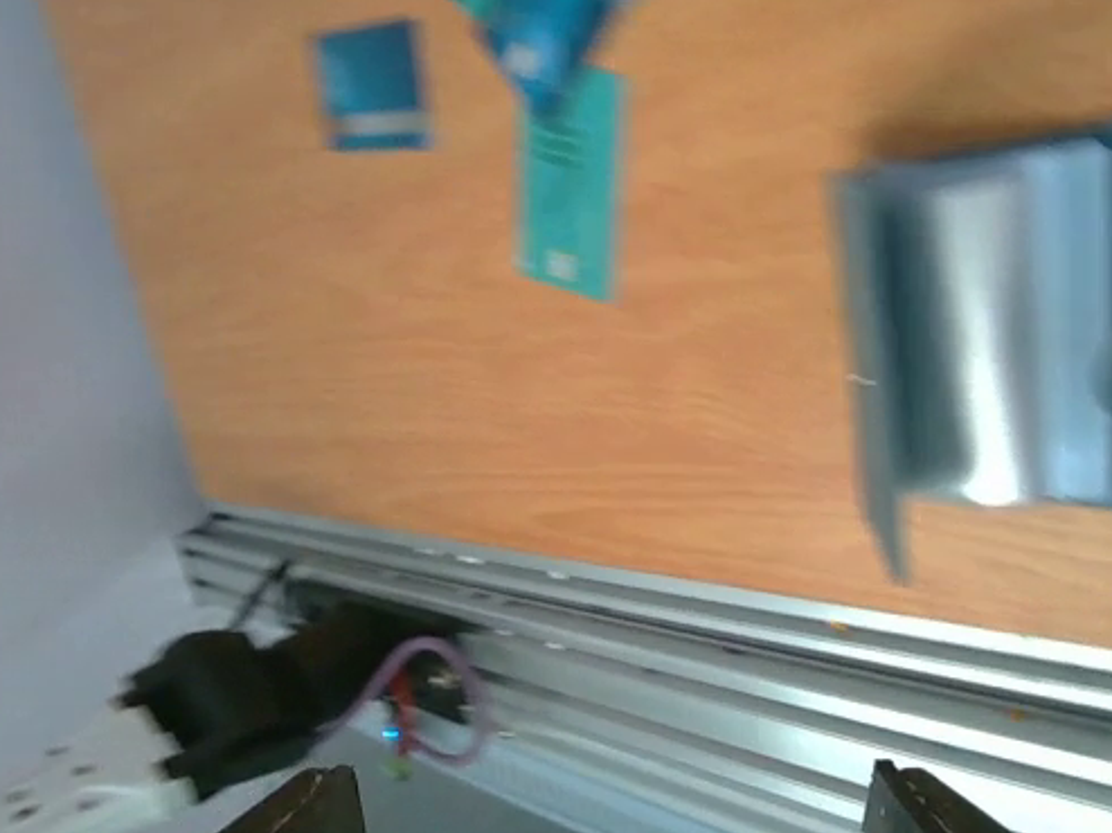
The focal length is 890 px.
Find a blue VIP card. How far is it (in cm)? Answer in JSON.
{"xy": [372, 88], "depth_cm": 41.4}
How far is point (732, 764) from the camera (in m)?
0.401
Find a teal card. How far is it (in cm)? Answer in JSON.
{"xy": [572, 147], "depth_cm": 34.4}
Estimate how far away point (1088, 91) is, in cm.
22.4
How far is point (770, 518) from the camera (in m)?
0.341
